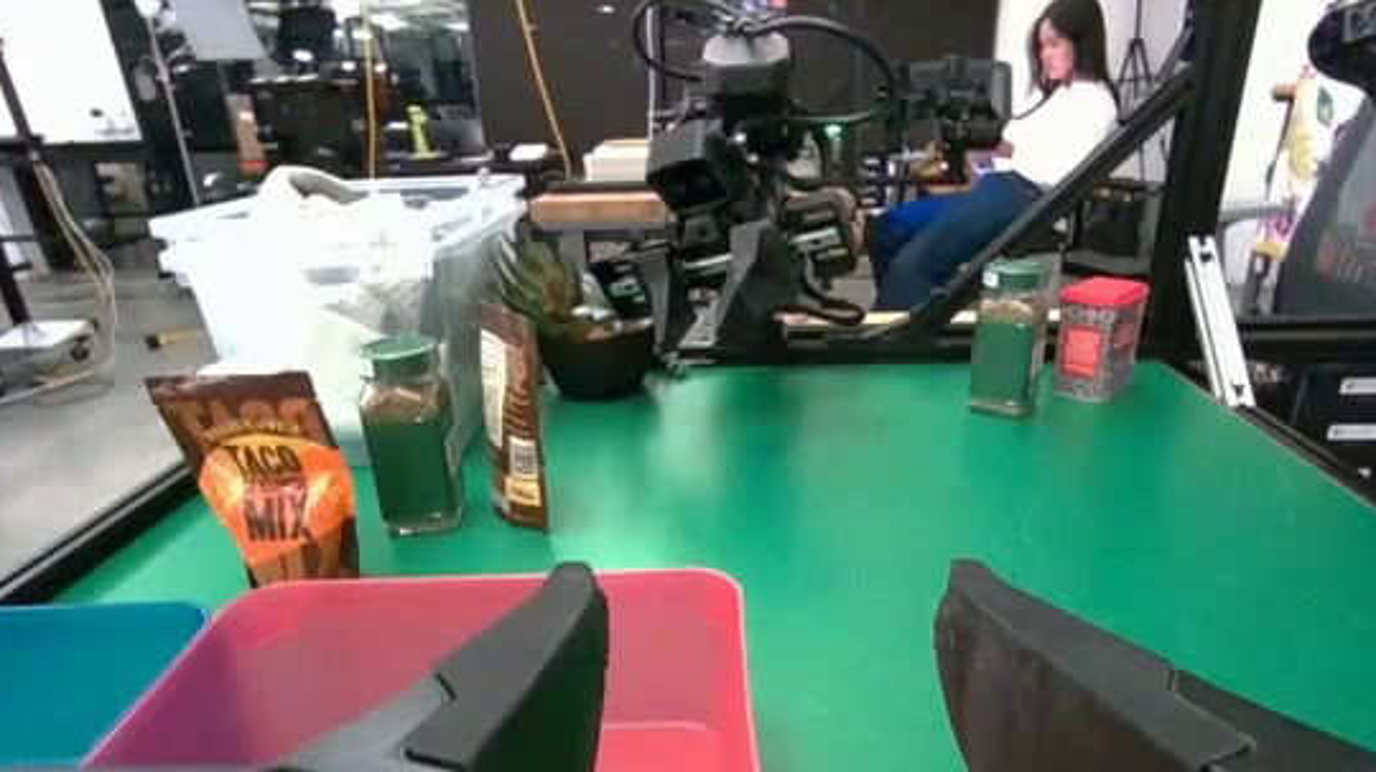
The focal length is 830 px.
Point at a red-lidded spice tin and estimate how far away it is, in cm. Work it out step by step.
Pixel: (1102, 304)
Opposite edges: (1084, 399), (1108, 279)
Size in the image = sqrt((1108 - 1084)**2 + (399 - 279)**2) = 122 px
True size ~ 8.9 cm
Distance = focal length * true size / size in the image = 830 * 8.9 / 122 = 60.5 cm
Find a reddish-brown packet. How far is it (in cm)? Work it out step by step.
Pixel: (245, 421)
Opposite edges: (206, 498), (335, 442)
Size in the image = sqrt((335 - 206)**2 + (498 - 442)**2) = 141 px
True size ~ 6.9 cm
Distance = focal length * true size / size in the image = 830 * 6.9 / 141 = 40.6 cm
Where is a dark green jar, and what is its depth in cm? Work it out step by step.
Pixel: (406, 406)
Opposite edges: (393, 340), (428, 531)
Size in the image = sqrt((428 - 393)**2 + (531 - 340)**2) = 194 px
True size ~ 11.0 cm
Distance = focal length * true size / size in the image = 830 * 11.0 / 194 = 47.1 cm
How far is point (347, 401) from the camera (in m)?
0.542
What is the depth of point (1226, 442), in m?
0.547
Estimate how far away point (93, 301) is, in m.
3.718
